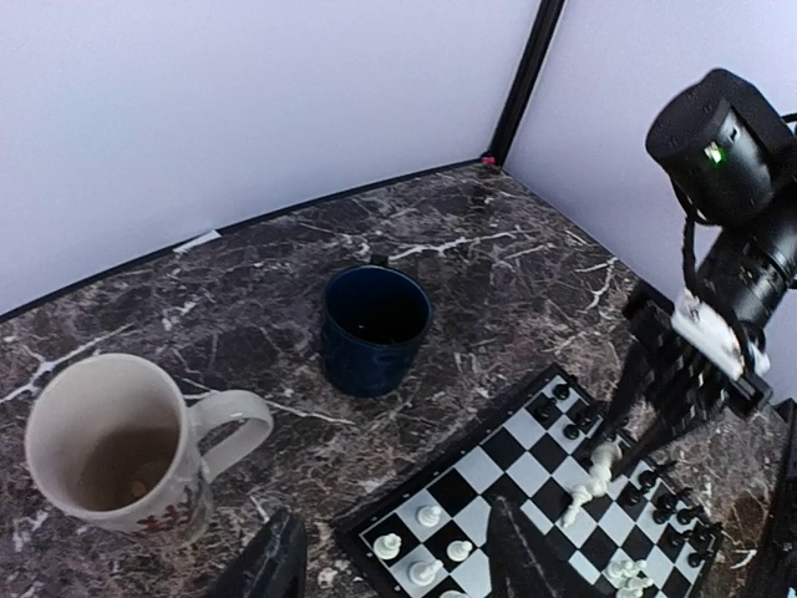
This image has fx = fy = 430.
(1) what depth is the board at
Report lengths in centimeters. No need to be exact. Reply in plain English.
Solution: The camera sees the board at a depth of 34 cm.
(2) From the camera, how far is the toppled white pawn at [421, 572], in centimeters? No need to be exact. Reply in plain English.
Solution: The range from the camera to the toppled white pawn at [421, 572] is 26 cm.
(3) Could you tell me the width of the dark blue mug at [377, 310], in centimeters? No need to be exact. Reply in plain English.
Solution: The dark blue mug at [377, 310] is roughly 8 cm across.
